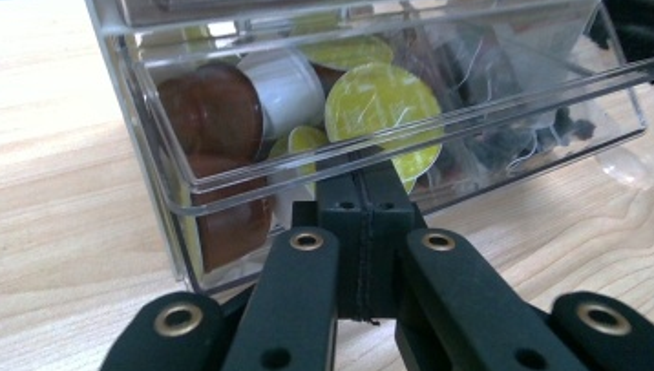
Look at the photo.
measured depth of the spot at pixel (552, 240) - 268 mm
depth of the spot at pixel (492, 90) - 229 mm
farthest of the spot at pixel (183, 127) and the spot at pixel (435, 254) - the spot at pixel (183, 127)
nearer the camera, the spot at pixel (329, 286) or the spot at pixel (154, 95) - the spot at pixel (329, 286)
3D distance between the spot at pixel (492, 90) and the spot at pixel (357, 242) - 177 mm
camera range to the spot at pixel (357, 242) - 91 mm
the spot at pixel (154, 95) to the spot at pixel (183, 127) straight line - 22 mm
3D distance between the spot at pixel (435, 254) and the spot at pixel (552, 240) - 236 mm
